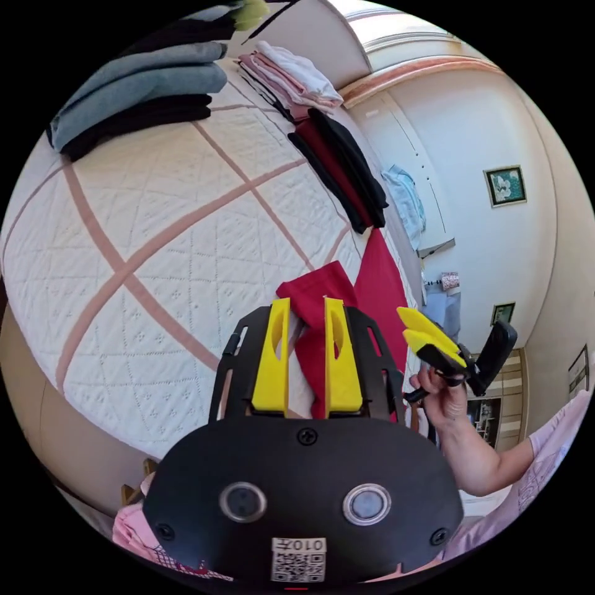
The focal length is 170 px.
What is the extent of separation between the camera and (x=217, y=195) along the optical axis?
6.74 inches

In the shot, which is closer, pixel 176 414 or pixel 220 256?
pixel 176 414

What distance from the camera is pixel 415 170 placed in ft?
3.975

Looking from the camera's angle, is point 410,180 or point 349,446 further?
point 410,180

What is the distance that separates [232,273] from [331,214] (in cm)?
27.1

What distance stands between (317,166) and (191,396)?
467mm

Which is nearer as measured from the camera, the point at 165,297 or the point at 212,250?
the point at 165,297

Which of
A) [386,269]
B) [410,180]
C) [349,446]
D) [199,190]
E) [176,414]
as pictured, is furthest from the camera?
[410,180]

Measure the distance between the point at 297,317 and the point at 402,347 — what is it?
608 mm

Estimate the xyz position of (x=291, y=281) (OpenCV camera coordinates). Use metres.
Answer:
(-0.010, -0.030, 0.231)

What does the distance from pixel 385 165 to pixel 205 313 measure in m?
2.042

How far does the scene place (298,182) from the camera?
285 mm

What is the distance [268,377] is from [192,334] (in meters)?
0.107

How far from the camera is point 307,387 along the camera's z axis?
0.766 feet

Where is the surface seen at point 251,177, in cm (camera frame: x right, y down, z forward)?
(-7.0, -18.6, 21.1)

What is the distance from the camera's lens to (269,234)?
8.74 inches

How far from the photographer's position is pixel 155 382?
0.109 m

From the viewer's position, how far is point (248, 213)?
0.662 feet

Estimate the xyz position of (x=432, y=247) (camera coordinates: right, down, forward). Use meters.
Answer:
(1.636, -0.689, 1.694)

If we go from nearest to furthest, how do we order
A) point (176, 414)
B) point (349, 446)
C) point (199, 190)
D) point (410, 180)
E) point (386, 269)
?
point (349, 446), point (176, 414), point (199, 190), point (386, 269), point (410, 180)

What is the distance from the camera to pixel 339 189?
355mm

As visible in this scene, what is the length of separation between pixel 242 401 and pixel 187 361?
0.343 ft

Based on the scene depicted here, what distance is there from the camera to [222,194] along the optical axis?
0.576 ft
